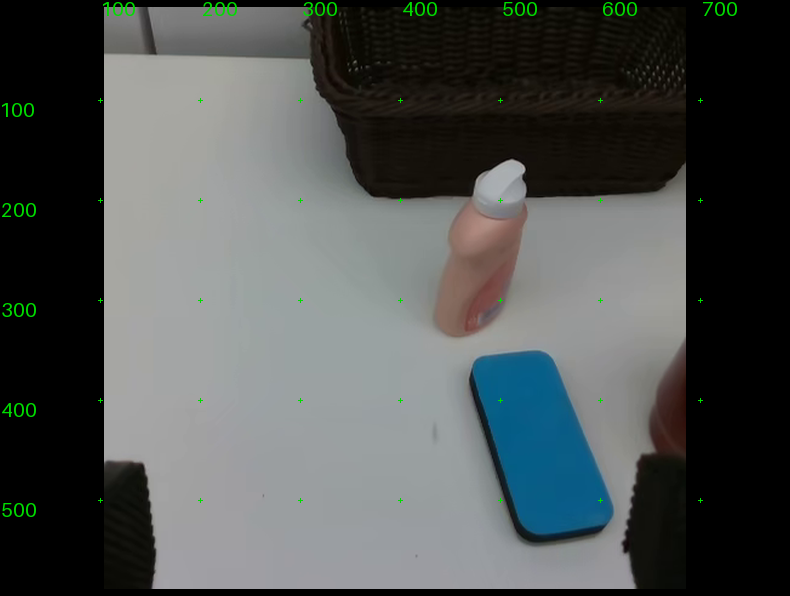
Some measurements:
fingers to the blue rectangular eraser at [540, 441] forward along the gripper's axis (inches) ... 9.8
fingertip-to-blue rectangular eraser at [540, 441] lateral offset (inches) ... right by 3.7
